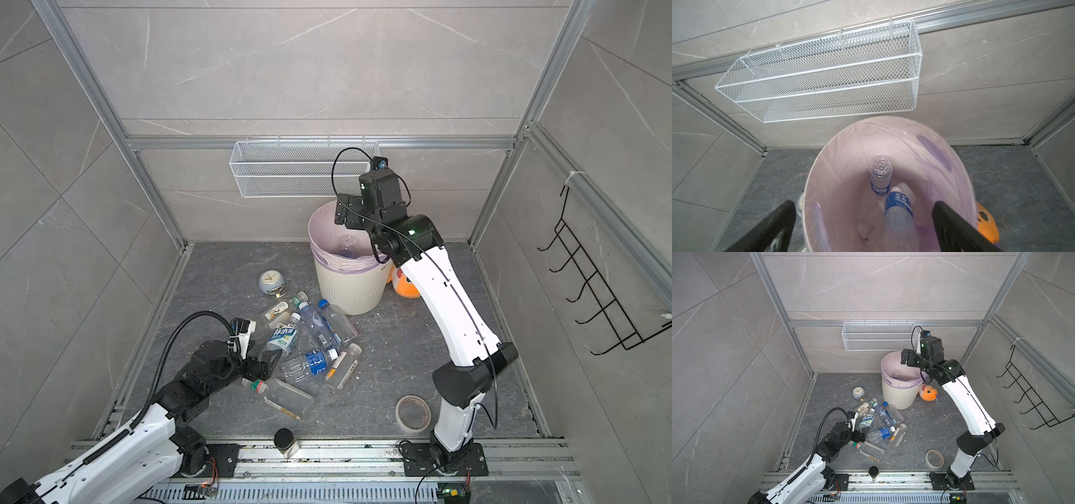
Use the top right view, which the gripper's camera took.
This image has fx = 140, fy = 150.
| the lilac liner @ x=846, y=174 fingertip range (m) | 0.28 |
